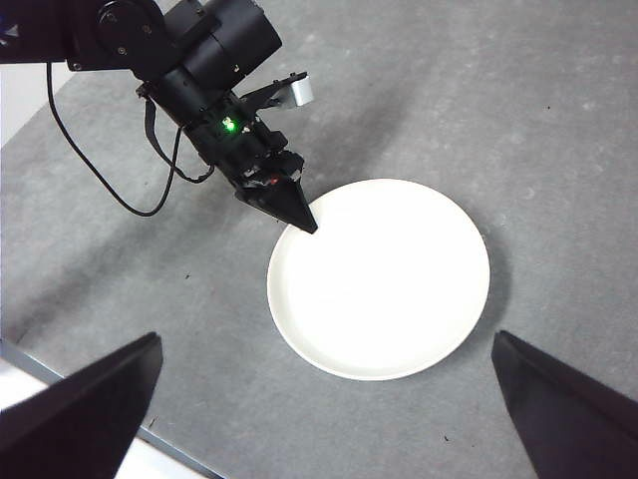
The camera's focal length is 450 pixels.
Prompt: What's the camera depth reading for the spot at (294, 272), in millimetres?
Response: about 466 millimeters

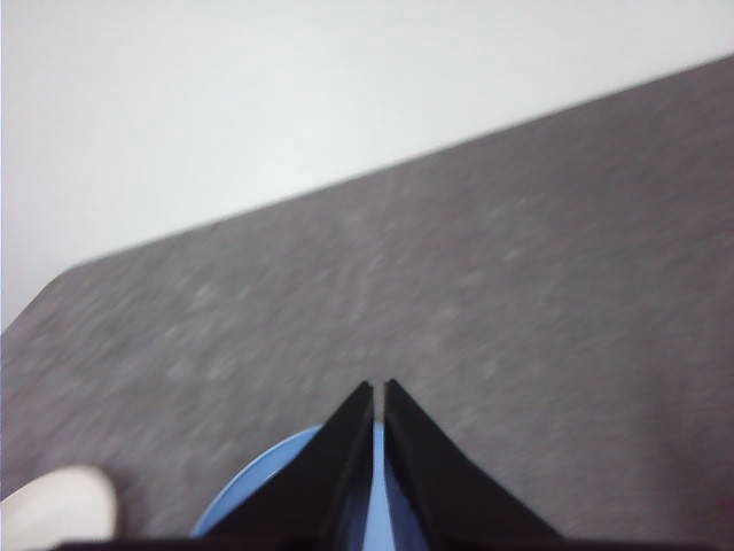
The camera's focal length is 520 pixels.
Prompt: What's the camera depth reading for the blue plate @ (251, 479), in millimetres?
Response: about 381 millimeters

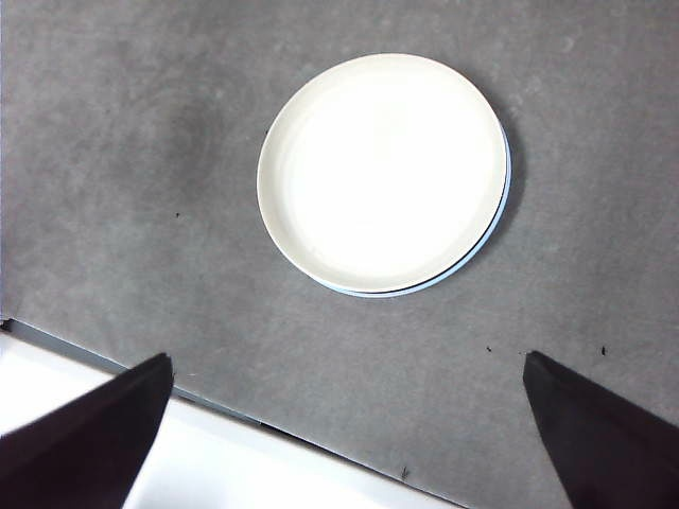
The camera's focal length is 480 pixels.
Prompt: What's the camera depth reading for the white plate @ (383, 170), in millimetres?
Response: about 413 millimeters

